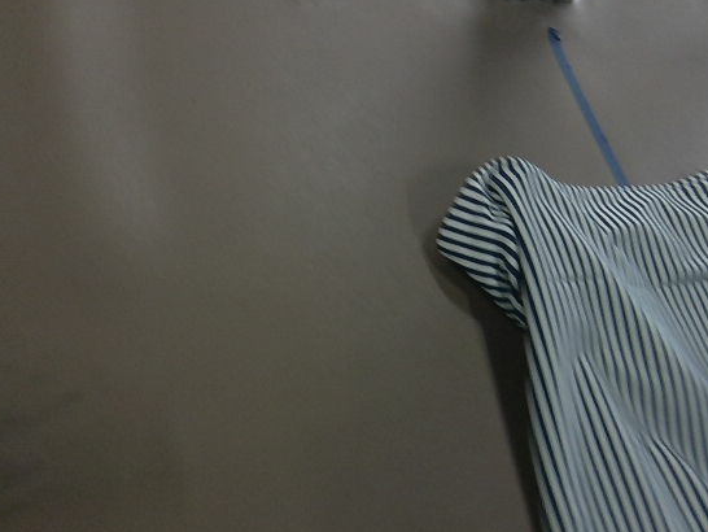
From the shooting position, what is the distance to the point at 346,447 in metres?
0.28

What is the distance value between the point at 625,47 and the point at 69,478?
0.51m

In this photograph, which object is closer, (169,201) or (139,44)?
(169,201)

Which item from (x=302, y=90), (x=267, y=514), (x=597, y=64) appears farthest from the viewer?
(x=597, y=64)

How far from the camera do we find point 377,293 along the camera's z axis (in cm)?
32.3

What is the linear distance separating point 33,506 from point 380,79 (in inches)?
11.75

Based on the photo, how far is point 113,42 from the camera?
1.065ft

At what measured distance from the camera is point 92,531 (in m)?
0.23

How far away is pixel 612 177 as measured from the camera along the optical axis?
0.44 metres

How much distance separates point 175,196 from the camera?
0.30 meters

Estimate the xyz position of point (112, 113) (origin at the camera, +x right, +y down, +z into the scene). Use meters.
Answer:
(-0.123, -0.078, 0.307)

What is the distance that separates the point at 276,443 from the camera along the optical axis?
0.27 m

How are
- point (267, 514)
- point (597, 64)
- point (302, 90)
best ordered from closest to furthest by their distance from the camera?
point (267, 514) < point (302, 90) < point (597, 64)

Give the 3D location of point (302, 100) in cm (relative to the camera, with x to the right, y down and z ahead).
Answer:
(-3.0, -9.8, 35.7)

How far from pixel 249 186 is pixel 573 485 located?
8.99 inches

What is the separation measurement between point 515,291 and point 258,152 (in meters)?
0.16

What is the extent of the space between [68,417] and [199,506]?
65 mm

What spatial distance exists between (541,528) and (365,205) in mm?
193

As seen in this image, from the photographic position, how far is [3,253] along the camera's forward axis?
0.860 feet

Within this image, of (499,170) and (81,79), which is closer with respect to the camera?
(81,79)

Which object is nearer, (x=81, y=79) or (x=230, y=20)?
(x=81, y=79)

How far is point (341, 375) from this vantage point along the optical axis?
297 mm

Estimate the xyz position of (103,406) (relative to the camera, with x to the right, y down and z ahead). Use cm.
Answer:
(-10.5, 5.9, 25.3)
